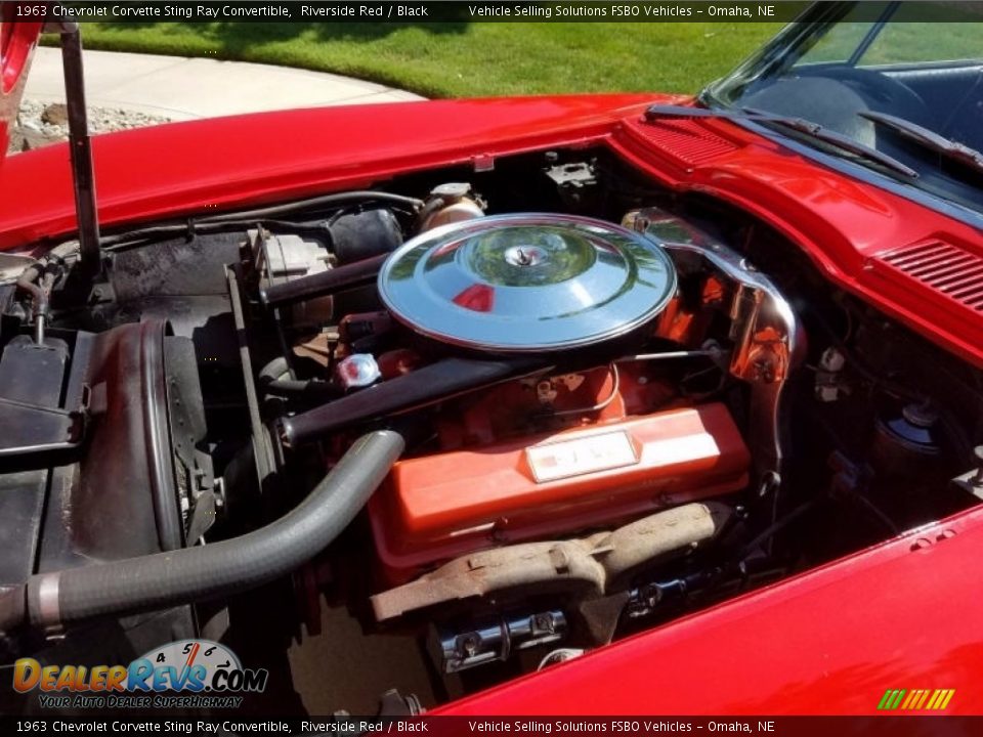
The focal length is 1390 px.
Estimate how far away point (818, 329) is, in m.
1.743
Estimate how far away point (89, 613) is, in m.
1.301
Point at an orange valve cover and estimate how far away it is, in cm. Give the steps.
Pixel: (553, 483)
Edge pixels: (372, 523), (743, 443)
Apparent size = sqrt((743 - 372)^2 + (523 - 443)^2) = 380 px
True size: about 43.6 cm
Depth = focal length * true size / apparent size = 1390 * 43.6 / 380 = 159.5 cm
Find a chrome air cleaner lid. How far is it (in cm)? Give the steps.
Pixel: (526, 282)
Edge pixels: (379, 286), (674, 279)
Apparent size = sqrt((674 - 379)^2 + (286 - 279)^2) = 295 px
True size: about 35.0 cm
Depth = focal length * true size / apparent size = 1390 * 35.0 / 295 = 164.9 cm
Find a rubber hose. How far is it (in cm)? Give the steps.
Pixel: (220, 556)
Edge pixels: (33, 623), (401, 451)
Apparent size = sqrt((401 - 33)^2 + (623 - 451)^2) = 406 px
True size: about 39.4 cm
Depth = focal length * true size / apparent size = 1390 * 39.4 / 406 = 134.9 cm
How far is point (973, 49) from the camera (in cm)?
207.8
